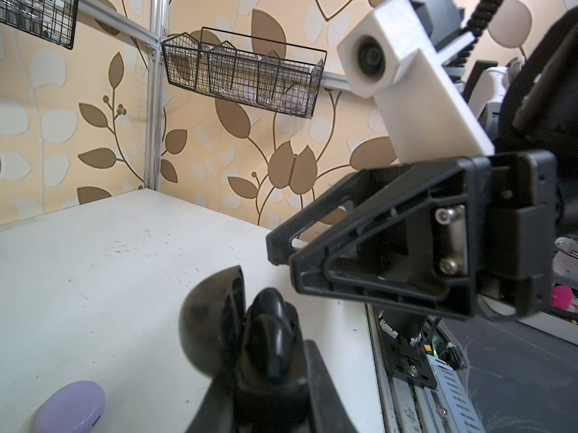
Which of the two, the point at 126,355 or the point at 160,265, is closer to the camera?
the point at 126,355

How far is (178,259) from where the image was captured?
1.549 ft

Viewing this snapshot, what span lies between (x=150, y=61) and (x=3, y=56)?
356 mm

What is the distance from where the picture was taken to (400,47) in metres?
0.111

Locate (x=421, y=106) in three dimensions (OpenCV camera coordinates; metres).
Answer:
(0.066, -0.052, 0.127)

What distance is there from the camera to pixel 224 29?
0.662 m

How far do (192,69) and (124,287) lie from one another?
0.587 m

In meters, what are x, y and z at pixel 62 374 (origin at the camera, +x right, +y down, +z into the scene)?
(-0.243, 0.159, 0.241)

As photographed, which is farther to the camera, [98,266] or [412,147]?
[98,266]

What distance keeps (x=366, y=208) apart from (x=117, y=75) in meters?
0.783

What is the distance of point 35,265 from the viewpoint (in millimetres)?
361

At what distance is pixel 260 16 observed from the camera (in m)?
0.639

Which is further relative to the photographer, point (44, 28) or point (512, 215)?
point (44, 28)

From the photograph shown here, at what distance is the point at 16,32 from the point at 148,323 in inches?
21.34

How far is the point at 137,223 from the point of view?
55.5 cm

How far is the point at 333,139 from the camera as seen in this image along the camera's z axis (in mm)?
691

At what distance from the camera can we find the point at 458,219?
105mm

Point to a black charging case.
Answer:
[207, 326]
